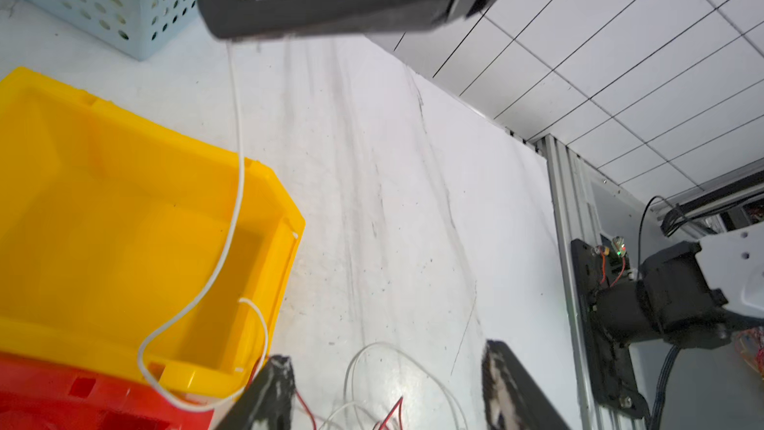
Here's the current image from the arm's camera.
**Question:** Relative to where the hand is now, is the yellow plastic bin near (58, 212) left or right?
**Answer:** Looks like left.

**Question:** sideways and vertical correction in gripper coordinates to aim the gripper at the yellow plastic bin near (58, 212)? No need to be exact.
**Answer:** Go 197 mm left and 24 mm down.

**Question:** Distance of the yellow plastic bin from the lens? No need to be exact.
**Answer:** 208 mm.

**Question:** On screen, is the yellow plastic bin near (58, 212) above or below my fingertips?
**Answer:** The yellow plastic bin near (58, 212) appears above the fingertips in the picture.

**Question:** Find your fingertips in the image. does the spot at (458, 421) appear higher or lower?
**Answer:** In the image, the spot at (458, 421) appears lower than the fingertips.

